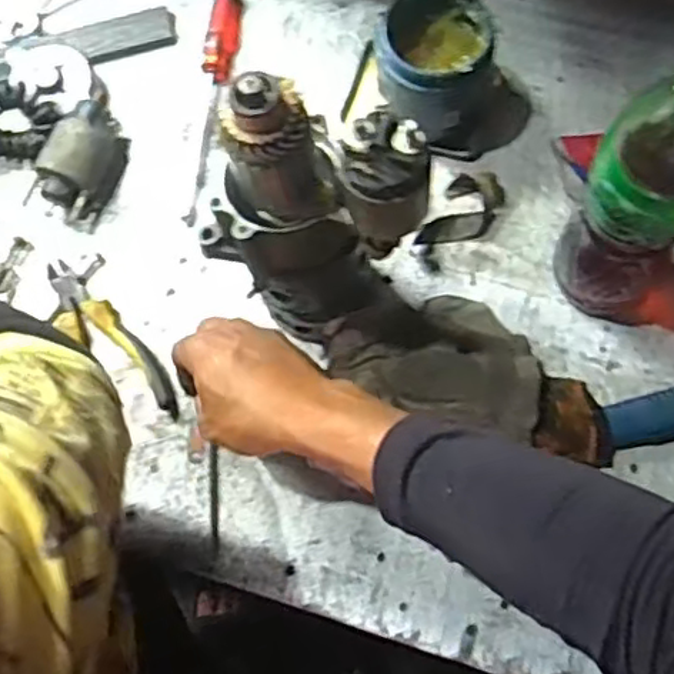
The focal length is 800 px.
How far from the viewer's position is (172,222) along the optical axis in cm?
69.2

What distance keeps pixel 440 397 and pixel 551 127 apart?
276 millimetres

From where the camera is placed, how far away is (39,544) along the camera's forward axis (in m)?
0.352

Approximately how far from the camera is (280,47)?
73.8 centimetres

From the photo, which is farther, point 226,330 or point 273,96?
point 226,330

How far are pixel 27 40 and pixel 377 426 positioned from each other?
54.2 centimetres

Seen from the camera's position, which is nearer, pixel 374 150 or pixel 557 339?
pixel 374 150

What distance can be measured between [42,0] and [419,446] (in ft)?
2.008

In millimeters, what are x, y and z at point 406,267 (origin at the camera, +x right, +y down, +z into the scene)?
(58, -58, 652)

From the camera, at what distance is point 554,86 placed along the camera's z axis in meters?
0.701

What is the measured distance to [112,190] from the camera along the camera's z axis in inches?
27.83

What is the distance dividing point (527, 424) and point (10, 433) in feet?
1.104

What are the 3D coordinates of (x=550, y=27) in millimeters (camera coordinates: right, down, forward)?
(198, -287, 719)

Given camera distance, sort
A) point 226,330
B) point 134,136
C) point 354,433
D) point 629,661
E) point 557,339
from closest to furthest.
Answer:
point 629,661 < point 354,433 < point 226,330 < point 557,339 < point 134,136

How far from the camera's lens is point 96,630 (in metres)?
0.385

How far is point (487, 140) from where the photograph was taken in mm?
689

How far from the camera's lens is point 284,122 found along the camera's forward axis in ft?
1.317

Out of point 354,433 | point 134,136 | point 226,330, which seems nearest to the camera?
point 354,433

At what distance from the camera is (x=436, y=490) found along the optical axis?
419 millimetres

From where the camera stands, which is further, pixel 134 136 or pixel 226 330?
pixel 134 136

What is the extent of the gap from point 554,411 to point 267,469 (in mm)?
217

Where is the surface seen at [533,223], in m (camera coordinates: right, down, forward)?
(0.166, -0.096, 0.662)

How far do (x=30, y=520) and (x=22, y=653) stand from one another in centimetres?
5.4
